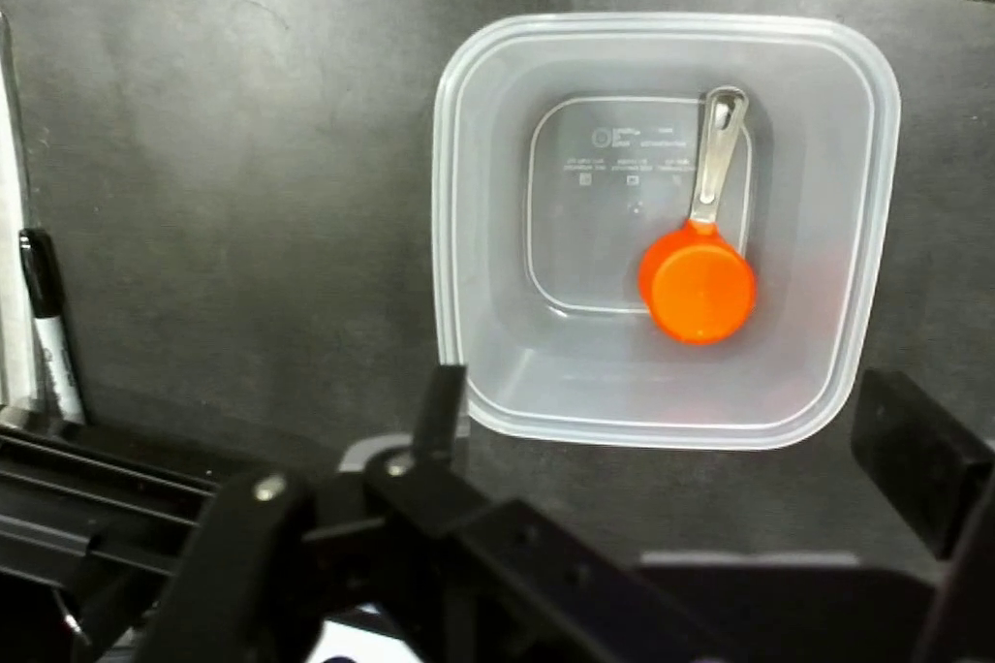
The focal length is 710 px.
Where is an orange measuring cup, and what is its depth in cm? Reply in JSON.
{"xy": [694, 276], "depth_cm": 33.7}
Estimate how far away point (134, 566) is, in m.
0.320
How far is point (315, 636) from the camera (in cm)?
10.7
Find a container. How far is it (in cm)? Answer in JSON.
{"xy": [574, 87], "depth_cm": 35.2}
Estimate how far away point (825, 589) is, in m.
0.090
